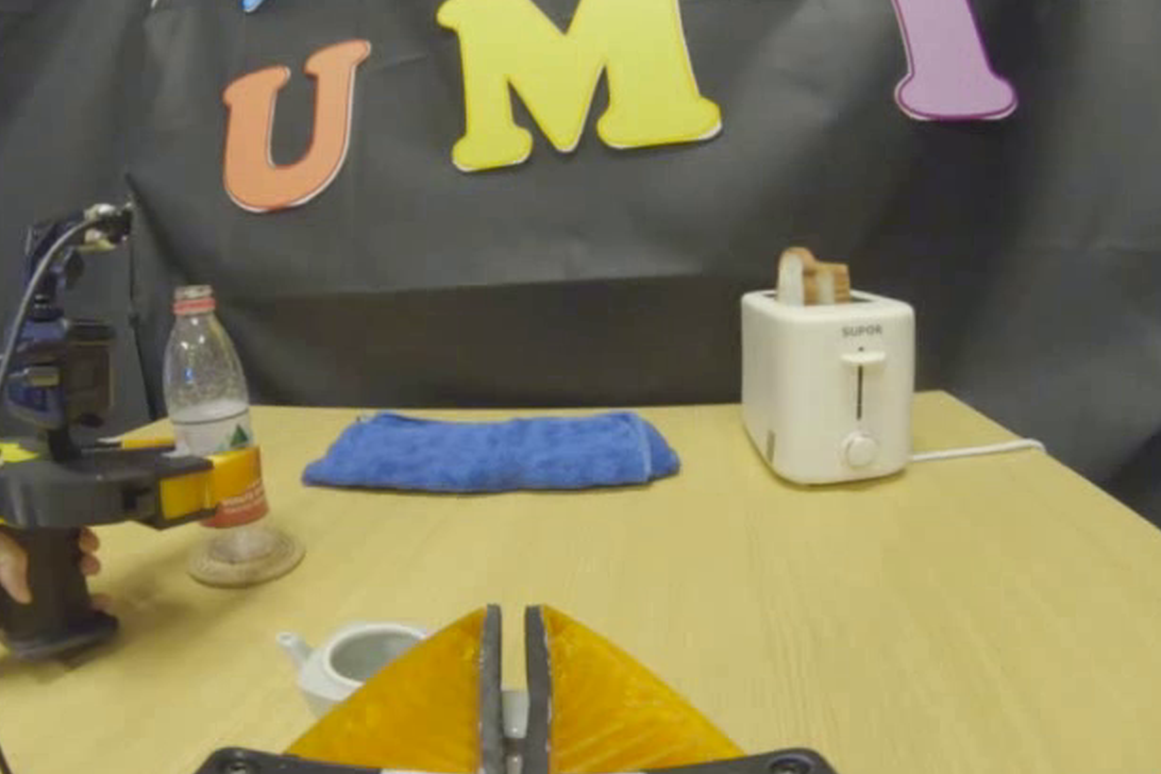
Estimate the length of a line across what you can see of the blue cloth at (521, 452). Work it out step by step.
Real size ≈ 35.6 cm
Opposite edges: (327, 452), (673, 452)
Size in the image = 673 - 327 = 346 px
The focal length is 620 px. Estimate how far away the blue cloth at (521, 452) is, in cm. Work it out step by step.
Distance = focal length × real size / size in the image = 620 × 35.6 / 346 = 63.8 cm
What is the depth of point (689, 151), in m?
0.697
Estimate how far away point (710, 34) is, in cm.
64.0
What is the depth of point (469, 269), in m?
0.865
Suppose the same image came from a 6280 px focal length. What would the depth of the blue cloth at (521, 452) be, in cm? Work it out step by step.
Distance = focal length × real size / size in the image = 6280 × 35.6 / 346 = 646.2 cm
